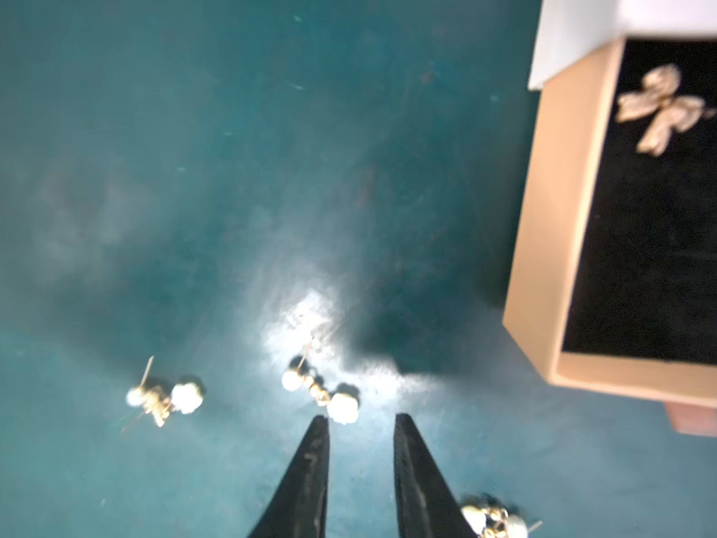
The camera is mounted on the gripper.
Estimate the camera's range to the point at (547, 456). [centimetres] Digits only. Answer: 12
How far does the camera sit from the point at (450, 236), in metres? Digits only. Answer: 0.10
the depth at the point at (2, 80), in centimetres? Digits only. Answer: 10
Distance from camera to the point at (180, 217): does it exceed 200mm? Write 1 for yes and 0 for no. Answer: 0
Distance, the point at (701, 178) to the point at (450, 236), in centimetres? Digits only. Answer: 6
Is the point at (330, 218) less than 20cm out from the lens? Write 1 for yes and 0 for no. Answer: 1
